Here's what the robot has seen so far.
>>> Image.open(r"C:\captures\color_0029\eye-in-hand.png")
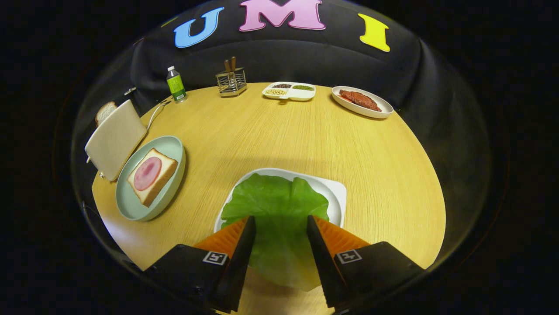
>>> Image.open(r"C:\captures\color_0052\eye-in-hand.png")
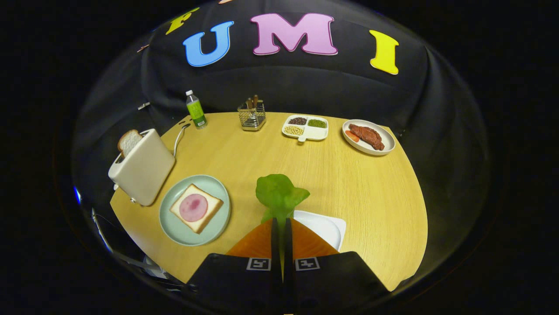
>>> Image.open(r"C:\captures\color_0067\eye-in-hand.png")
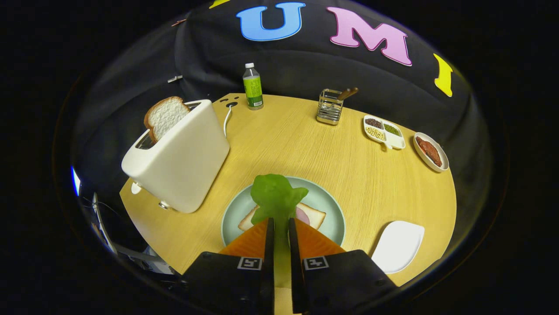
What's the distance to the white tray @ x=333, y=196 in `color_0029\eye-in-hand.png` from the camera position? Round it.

16 cm

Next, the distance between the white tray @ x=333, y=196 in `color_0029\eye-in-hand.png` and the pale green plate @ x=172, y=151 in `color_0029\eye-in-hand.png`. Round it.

30 cm

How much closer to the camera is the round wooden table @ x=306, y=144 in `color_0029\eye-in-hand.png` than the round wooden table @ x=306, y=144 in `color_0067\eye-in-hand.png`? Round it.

13 cm

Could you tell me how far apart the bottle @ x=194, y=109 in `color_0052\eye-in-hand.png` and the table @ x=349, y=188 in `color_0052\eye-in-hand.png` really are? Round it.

68 cm

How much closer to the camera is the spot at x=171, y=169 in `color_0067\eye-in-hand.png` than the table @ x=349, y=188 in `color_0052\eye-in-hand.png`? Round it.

14 cm

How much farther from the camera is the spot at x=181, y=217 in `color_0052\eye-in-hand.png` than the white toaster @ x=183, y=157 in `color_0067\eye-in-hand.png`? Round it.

4 cm

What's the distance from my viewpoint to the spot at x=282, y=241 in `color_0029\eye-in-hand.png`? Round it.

12 cm

